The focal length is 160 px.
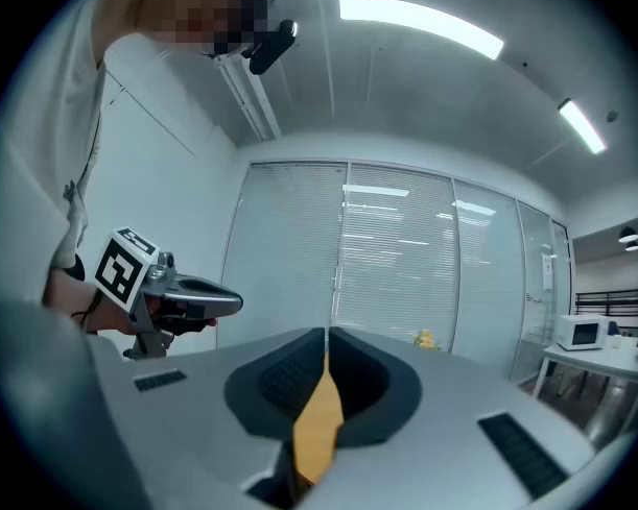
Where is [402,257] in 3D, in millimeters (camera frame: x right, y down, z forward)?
(680, 20, 1191)

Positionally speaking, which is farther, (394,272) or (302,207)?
(302,207)

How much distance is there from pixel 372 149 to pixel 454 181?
0.921 m

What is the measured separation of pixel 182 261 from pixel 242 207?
2.474ft

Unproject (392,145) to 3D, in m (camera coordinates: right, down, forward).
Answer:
(0.752, -1.138, 1.336)

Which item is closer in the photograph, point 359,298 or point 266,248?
point 359,298

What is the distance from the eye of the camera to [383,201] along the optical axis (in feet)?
4.191

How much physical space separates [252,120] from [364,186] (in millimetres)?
1357

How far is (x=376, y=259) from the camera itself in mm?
1220

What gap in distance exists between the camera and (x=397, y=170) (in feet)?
4.266

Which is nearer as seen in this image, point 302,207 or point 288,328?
point 288,328

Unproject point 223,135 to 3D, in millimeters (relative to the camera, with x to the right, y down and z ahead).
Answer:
(-1059, -1306, 1330)

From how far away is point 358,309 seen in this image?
118.4 centimetres

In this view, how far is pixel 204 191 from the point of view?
1.279 meters

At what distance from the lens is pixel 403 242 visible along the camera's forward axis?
3.956 ft

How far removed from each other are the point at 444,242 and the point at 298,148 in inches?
66.89

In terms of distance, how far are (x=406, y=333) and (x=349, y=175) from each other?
145.8cm

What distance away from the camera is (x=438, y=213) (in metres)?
1.192

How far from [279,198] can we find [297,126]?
98.0 cm

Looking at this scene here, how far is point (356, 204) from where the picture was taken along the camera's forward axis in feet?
4.285

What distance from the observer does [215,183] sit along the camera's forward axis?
1.392m
